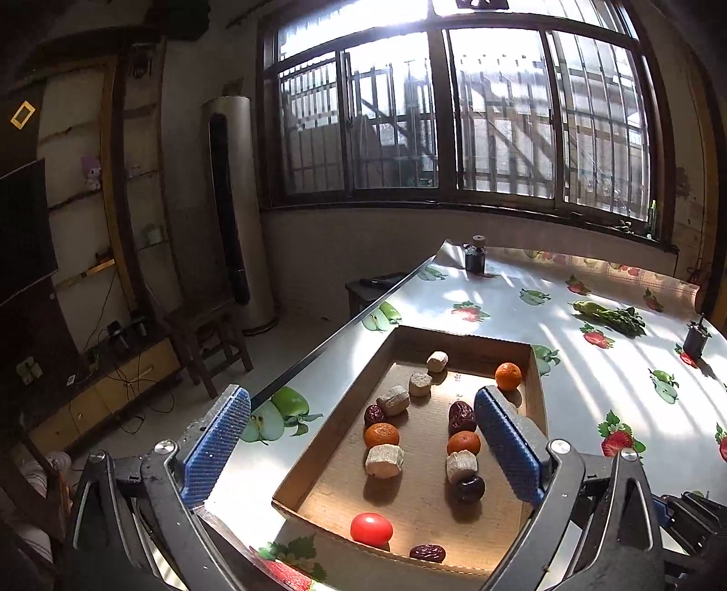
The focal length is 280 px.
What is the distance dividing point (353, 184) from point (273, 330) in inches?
46.20

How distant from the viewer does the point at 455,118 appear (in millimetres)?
1215

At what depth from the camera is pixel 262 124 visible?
5.442ft

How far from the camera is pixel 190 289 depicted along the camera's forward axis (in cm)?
164.2

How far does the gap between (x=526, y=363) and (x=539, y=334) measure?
0.395ft

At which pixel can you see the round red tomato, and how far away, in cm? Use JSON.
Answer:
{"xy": [371, 528], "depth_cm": 15.6}

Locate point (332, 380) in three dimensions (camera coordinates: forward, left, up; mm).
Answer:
(345, 38, -94)

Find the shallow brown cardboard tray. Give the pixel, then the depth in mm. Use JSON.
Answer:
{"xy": [327, 437], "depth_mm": 249}

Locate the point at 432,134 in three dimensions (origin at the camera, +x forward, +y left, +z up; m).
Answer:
(1.320, -0.391, 0.965)

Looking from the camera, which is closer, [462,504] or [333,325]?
[462,504]

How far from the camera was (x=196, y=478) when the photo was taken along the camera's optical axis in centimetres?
5.9

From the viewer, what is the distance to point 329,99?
4.817ft

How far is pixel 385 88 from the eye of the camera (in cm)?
130.1

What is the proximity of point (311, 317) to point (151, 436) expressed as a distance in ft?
4.651

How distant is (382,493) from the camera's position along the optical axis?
0.207 meters

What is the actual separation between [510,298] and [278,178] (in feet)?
6.278

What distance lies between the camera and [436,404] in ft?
0.998

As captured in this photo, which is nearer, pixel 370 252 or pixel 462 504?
pixel 462 504

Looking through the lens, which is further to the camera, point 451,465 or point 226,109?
point 226,109
